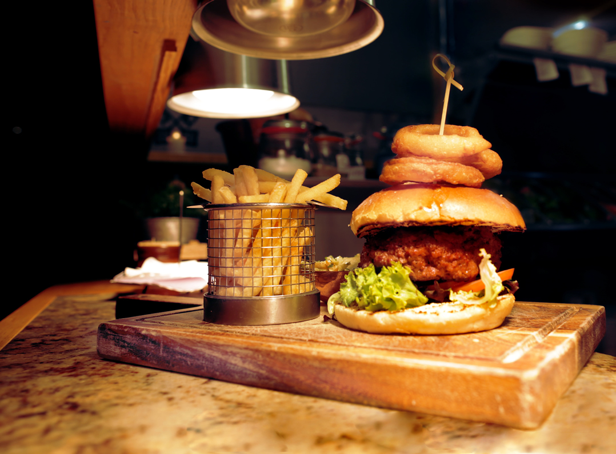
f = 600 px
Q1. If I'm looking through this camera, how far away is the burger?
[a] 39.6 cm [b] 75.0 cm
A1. [a]

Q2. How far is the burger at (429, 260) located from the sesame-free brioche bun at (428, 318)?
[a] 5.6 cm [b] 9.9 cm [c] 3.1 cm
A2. [a]

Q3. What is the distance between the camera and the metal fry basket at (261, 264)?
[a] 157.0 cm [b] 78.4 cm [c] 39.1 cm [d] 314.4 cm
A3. [c]

